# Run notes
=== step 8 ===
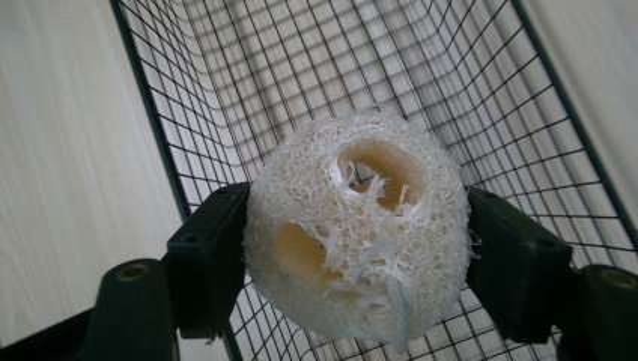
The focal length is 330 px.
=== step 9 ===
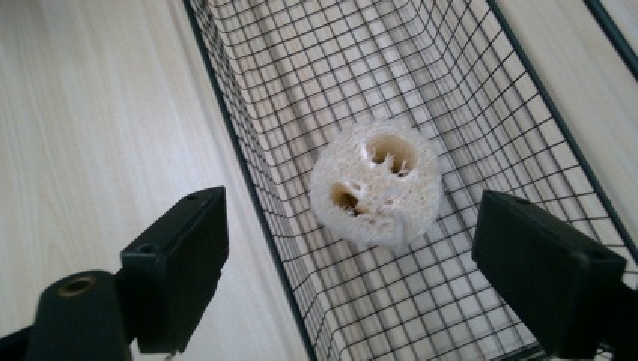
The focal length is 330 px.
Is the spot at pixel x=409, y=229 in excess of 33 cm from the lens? no
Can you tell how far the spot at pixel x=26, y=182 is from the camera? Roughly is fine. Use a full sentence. Looking through the camera, the spot at pixel x=26, y=182 is about 25 cm away.
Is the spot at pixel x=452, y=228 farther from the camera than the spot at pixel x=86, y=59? no
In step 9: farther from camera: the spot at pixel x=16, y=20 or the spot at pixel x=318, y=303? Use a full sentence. Comparing how far the spot at pixel x=16, y=20 and the spot at pixel x=318, y=303 are from the camera, the farther is the spot at pixel x=16, y=20.
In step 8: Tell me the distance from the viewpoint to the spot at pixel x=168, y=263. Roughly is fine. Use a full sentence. The spot at pixel x=168, y=263 is at a depth of 7 cm.
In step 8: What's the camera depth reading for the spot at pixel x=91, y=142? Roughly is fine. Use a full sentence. The spot at pixel x=91, y=142 lies at roughly 22 cm from the camera.
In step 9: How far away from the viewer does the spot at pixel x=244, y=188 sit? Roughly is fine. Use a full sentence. Seen from the camera, the spot at pixel x=244, y=188 lies at a depth of 24 cm.
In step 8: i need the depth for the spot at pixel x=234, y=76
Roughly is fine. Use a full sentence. The camera is separated from the spot at pixel x=234, y=76 by 21 cm.
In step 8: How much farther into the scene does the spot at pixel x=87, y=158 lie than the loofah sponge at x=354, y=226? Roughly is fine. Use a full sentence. Along the depth axis, the spot at pixel x=87, y=158 lies beyond the loofah sponge at x=354, y=226 by 15 cm.
